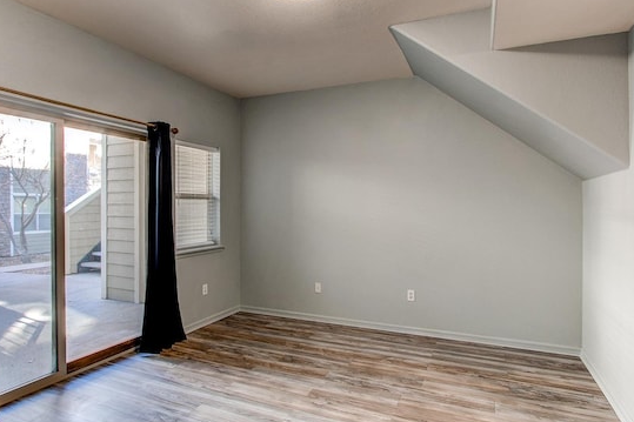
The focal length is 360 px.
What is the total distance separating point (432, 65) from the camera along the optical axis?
9.64 ft

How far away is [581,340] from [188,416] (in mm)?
3206

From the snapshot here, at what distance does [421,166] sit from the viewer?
12.1ft

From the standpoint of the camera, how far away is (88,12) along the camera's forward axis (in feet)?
8.22

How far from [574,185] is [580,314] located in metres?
1.13

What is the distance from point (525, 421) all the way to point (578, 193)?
1.99 metres

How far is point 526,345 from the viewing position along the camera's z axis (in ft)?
11.0

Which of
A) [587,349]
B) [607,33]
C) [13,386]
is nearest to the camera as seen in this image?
[607,33]

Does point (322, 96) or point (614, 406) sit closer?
point (614, 406)

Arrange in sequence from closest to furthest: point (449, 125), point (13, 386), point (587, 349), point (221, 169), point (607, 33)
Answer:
point (607, 33) < point (13, 386) < point (587, 349) < point (449, 125) < point (221, 169)

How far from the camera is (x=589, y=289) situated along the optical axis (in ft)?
9.64

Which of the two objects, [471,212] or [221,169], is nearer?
[471,212]

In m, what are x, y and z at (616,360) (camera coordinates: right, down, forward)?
(1.93, 0.96, 2.33)

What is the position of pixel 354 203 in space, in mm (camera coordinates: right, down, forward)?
(417, -83, 4000)

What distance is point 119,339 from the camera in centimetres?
333

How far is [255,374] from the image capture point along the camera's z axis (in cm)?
289

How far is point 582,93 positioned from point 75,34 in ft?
11.7

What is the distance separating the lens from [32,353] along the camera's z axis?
2.69 metres

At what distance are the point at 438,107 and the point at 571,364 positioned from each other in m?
2.53

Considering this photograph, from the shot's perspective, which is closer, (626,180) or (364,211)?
(626,180)

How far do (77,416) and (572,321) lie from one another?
385 centimetres

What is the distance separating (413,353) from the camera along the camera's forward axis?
3275mm

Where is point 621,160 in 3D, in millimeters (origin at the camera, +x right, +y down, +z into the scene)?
(1809, -302, 2119)
